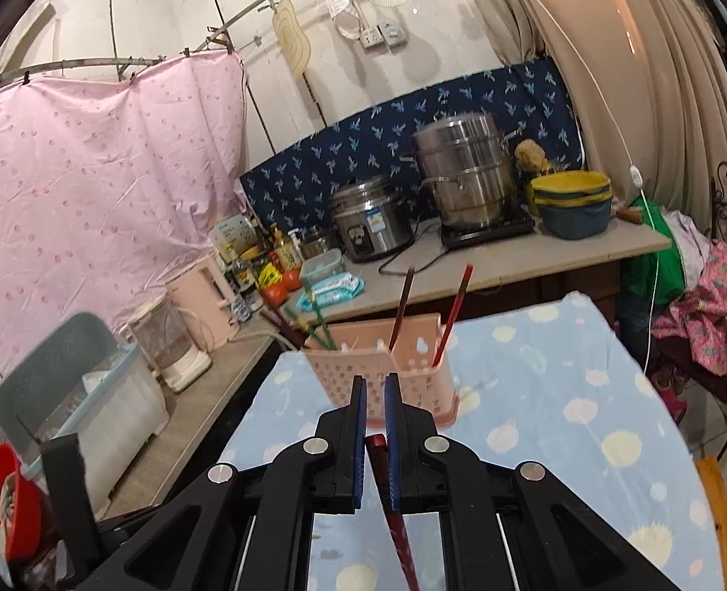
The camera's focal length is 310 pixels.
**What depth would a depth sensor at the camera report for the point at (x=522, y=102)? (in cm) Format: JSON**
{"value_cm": 86.4}

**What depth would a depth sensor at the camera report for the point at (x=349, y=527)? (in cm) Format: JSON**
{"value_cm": 28.9}

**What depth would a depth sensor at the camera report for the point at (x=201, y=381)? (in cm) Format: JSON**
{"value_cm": 66.9}

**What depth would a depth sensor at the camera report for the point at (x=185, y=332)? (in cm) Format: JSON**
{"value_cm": 76.7}

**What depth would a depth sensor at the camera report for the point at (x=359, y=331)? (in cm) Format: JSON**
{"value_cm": 43.2}

